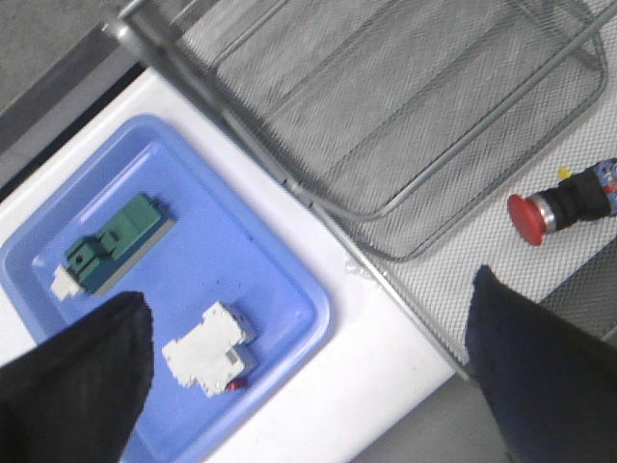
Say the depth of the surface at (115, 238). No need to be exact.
The distance from the camera to the surface at (115, 238) comes out to 482 mm.

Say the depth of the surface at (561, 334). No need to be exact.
The distance from the camera to the surface at (561, 334) comes out to 78 mm.

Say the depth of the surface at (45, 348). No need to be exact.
The distance from the camera to the surface at (45, 348) comes out to 74 mm.

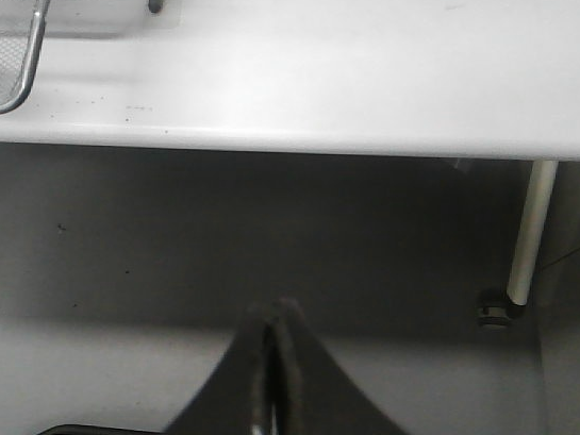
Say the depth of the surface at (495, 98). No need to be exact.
The distance from the camera to the surface at (495, 98) comes out to 402 mm.

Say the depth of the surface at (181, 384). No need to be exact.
The distance from the camera to the surface at (181, 384) comes out to 1072 mm.

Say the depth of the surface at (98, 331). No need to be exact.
The distance from the camera to the surface at (98, 331) comes out to 1107 mm.

